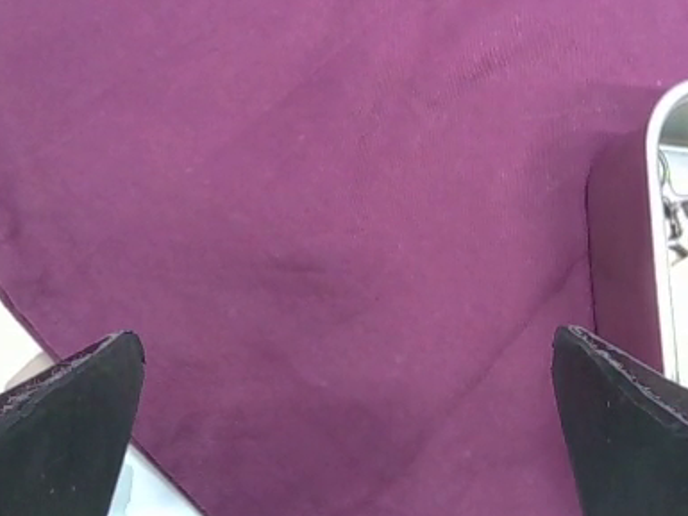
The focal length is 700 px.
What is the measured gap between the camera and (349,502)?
21.1cm

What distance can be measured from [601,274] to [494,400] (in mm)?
58

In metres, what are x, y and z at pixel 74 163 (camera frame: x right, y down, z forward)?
(-0.078, -0.028, 0.206)

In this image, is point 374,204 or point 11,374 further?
point 374,204

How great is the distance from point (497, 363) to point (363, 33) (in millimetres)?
121

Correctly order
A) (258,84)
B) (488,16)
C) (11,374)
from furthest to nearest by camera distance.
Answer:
(488,16)
(258,84)
(11,374)

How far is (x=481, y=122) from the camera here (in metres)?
0.24

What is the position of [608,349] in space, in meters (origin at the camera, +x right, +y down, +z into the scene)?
(0.049, 0.017, 0.126)

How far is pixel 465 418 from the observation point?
0.22m

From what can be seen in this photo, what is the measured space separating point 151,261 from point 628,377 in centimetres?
14.2

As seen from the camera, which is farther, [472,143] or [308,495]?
[472,143]

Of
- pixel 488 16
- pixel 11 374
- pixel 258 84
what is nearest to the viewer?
pixel 11 374

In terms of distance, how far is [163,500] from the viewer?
0.20 meters

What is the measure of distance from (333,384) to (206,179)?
0.07 meters

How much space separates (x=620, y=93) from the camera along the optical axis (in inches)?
10.28

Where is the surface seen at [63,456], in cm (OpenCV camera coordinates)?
(-4.4, 3.1, 11.4)

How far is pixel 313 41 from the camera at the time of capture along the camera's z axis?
9.14 inches

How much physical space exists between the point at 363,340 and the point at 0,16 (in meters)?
0.14

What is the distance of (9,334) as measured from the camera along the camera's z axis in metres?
0.20

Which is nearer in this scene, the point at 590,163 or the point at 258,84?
the point at 258,84

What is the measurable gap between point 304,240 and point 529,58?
4.39 inches

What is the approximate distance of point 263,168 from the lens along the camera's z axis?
0.22 metres

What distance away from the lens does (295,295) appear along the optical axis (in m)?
0.22
